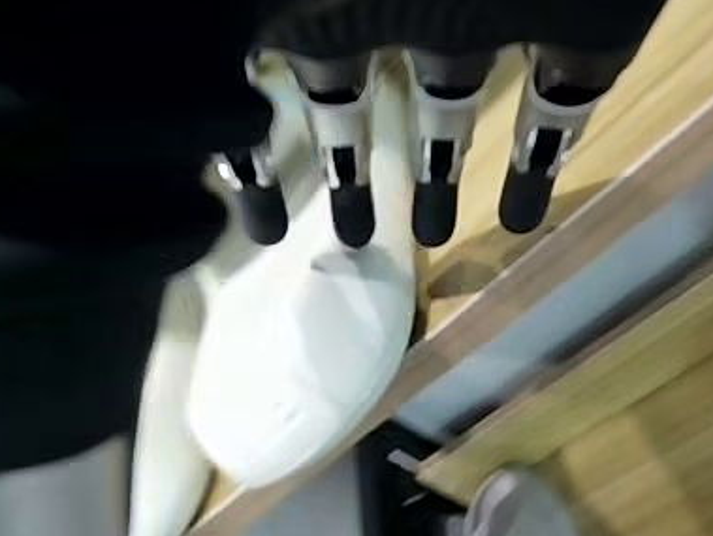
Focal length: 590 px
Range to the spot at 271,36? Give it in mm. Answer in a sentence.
The z-distance from the camera to the spot at 271,36 is 67 millimeters.
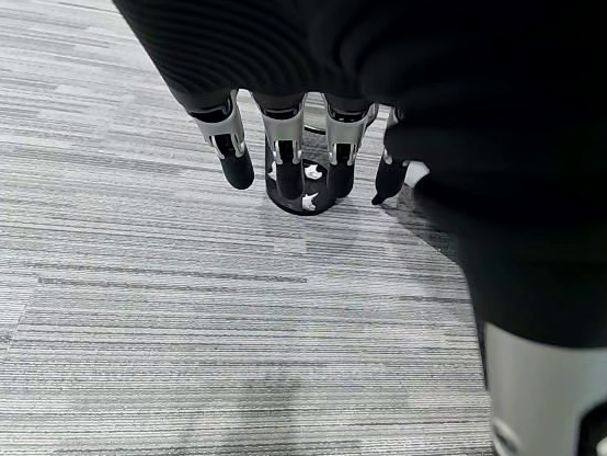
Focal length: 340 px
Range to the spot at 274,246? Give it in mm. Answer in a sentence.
The z-distance from the camera to the spot at 274,246 is 616 millimeters.
